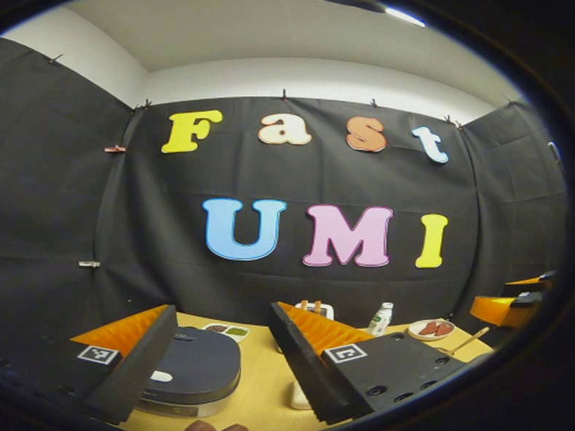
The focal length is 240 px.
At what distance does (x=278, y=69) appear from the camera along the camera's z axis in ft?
3.395

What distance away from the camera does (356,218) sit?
0.923 meters

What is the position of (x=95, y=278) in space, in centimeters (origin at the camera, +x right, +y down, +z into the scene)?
(-91.2, 37.1, 79.5)

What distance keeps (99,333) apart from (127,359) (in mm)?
29

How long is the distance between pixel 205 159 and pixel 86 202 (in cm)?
62.8

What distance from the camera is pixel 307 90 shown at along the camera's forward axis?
3.288 feet

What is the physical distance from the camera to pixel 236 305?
0.884 metres

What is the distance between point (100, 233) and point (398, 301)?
57.03 inches

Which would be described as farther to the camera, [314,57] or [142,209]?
[314,57]

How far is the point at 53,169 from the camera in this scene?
0.561 metres

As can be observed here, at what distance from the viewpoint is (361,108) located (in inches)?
37.41

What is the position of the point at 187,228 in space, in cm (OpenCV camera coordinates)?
(-42.3, 6.3, 91.7)

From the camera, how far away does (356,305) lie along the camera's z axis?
884 millimetres

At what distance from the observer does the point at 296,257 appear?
909mm

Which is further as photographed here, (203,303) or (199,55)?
(199,55)

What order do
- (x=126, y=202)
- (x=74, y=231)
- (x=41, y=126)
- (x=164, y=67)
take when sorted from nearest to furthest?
1. (x=41, y=126)
2. (x=74, y=231)
3. (x=126, y=202)
4. (x=164, y=67)

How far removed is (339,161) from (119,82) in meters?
1.480
